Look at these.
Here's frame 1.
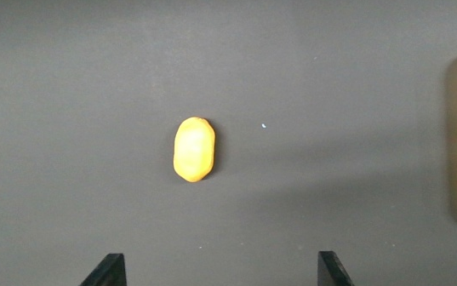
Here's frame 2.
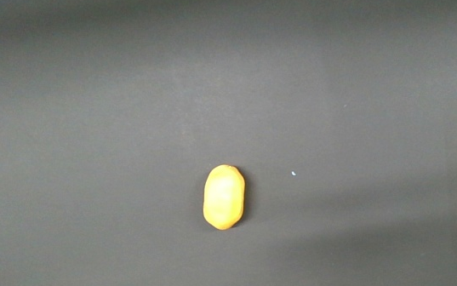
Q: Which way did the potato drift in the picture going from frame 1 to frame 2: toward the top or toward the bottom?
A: Toward the bottom
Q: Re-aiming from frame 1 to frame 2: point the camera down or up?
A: Up
